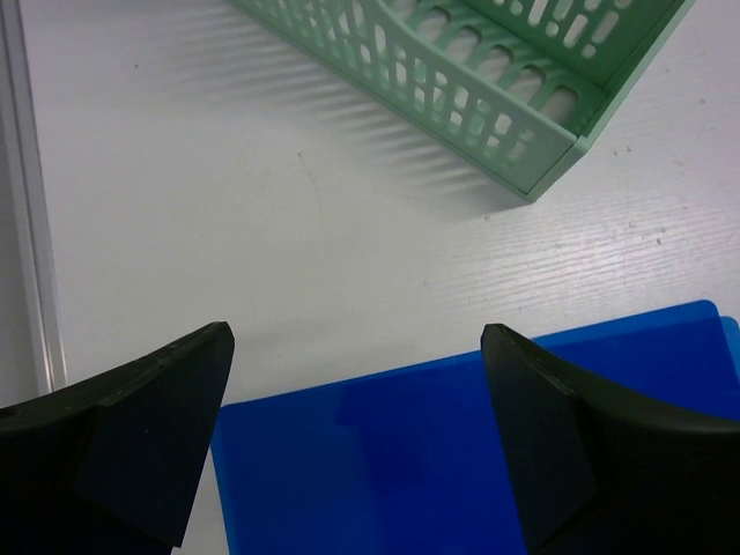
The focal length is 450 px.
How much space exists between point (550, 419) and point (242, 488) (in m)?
0.23

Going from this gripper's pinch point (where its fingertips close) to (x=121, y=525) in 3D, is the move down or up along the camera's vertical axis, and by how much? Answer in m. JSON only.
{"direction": "down", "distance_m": 0.031}

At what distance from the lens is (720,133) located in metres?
0.26

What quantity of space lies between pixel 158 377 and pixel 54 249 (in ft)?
0.84

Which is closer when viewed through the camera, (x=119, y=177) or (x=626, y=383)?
(x=626, y=383)

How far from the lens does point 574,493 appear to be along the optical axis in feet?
0.27

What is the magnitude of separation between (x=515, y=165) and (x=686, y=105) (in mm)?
121

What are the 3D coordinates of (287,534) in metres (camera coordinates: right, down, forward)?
(-0.051, 0.148, 0.264)

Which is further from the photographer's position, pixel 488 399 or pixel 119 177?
pixel 119 177

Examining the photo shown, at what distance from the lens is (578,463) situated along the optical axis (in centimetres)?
8.0

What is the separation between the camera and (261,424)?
0.889 feet

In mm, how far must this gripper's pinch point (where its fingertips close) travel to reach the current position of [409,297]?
124

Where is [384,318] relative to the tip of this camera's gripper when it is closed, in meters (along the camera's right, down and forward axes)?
(0.013, 0.005, 0.122)

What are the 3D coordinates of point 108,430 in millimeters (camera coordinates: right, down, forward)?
(-49, 27, 82)

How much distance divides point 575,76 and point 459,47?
7.2 centimetres

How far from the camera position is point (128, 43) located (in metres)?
0.30

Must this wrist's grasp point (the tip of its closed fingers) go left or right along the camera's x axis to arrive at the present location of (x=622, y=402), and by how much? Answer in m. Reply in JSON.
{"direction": "right", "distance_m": 0.050}

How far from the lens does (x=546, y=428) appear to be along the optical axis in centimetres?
9.5

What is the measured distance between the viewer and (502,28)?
0.27 metres

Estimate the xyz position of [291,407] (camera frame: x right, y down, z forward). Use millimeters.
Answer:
(-49, 74, 270)

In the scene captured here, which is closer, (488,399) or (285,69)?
(488,399)

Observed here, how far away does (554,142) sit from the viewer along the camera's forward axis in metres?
0.19

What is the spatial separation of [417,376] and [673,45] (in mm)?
251

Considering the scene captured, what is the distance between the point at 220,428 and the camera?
273 mm

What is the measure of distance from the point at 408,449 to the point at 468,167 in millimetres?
171
